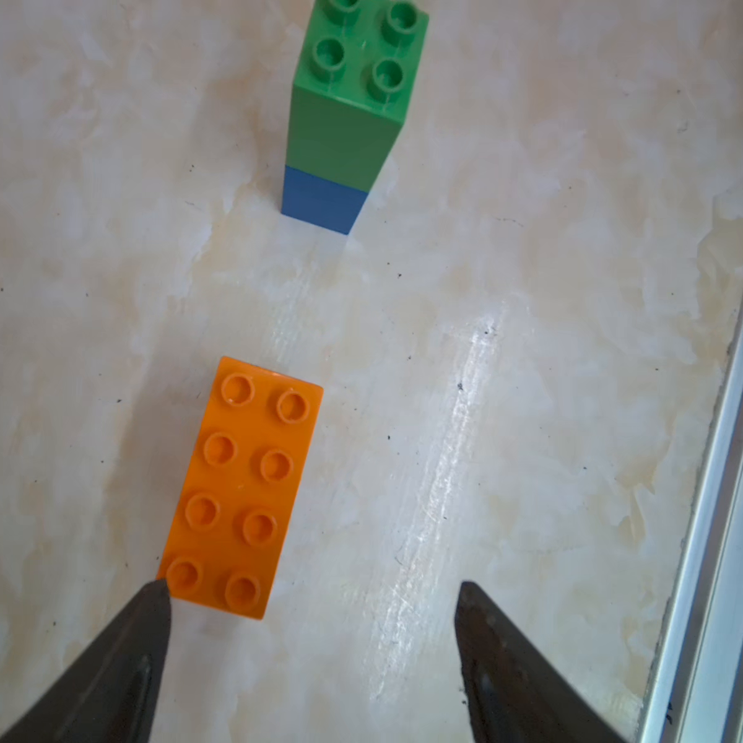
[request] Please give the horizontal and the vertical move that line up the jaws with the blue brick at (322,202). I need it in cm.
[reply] 0.4cm right and 6.7cm up.
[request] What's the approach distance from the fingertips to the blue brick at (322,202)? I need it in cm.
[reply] Looks like 11.2cm.
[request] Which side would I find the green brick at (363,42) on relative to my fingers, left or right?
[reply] right
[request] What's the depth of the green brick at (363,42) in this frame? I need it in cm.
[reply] It's about 11.2cm away.
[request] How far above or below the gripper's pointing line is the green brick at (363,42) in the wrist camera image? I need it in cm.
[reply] You need 11.0cm up.
